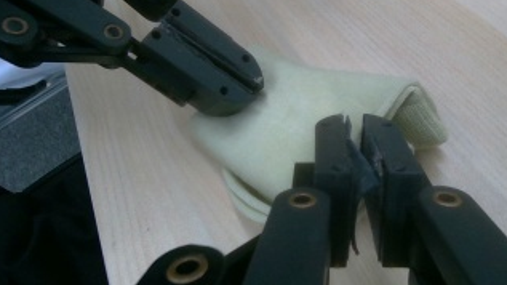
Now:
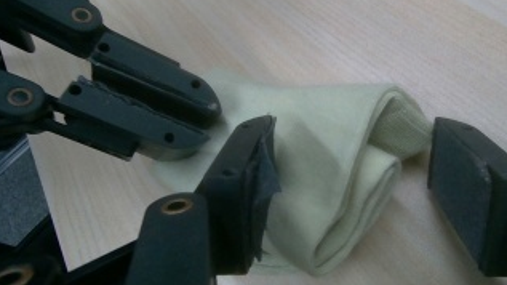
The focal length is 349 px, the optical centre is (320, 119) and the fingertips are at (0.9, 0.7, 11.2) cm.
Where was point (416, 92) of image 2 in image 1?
[434, 93]
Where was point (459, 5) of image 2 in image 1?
[485, 24]
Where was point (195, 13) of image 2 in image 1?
out of view
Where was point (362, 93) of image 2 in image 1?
[386, 85]
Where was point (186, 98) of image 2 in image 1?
[236, 69]
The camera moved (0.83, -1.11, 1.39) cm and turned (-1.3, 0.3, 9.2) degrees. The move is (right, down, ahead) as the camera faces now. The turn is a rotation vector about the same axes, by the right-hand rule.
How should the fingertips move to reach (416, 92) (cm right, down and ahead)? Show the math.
Same point in image 1: (434, 93)
Lens distortion: small
Without the rotation = (434, 93) rotated by (1.3, -0.3, -9.2) degrees = (426, 67)
Disparity in y = 67 - 92 = -25 px
Pixels from centre = 67 - 119 = -52 px
Depth = (focal length · move down - pixels from centre · move ahead) / disparity = (349 · (-1.11) - (-52) · 1.39) / (-25) = (-387.39 - (-72.28)) / (-25) = -315.11 / (-25) = 12.6 cm
Right of the camera = (x - centre x) · depth / focal length = (416 - 320) · 12.6 / 349 = 3.5 cm
Down from the camera = (y - centre y) · depth / focal length = (92 - 119) · 12.6 / 349 = -1.0 cm
Offset = (right, down, depth) - fingertips = (3.5, -1.0, 12.6) - (0.9, 0.7, 11.2) = (2.6, -1.7, 1.4) cm
Would the fingertips close on that exact spot? no
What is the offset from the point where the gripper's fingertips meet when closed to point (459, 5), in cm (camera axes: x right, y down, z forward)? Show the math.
Same point in image 1: (485, 24)
Lens distortion: small
Without the rotation = (485, 24) rotated by (1.3, -0.3, -9.2) degrees = (466, -10)
Disparity in y = -10 - 5 = -15 px
Pixels from centre = -10 - 119 = -129 px
Depth = (focal length · move down - pixels from centre · move ahead) / disparity = (349 · (-1.11) - (-129) · 1.39) / (-15) = (-387.39 - (-179.31)) / (-15) = -208.08 / (-15) = 13.9 cm
Right of the camera = (x - centre x) · depth / focal length = (459 - 320) · 13.9 / 349 = 5.5 cm
Down from the camera = (y - centre y) · depth / focal length = (5 - 119) · 13.9 / 349 = -4.5 cm
Offset = (right, down, depth) - fingertips = (5.5, -4.5, 13.9) - (0.9, 0.7, 11.2) = (4.6, -5.2, 2.7) cm
Would the fingertips close on that exact spot? no
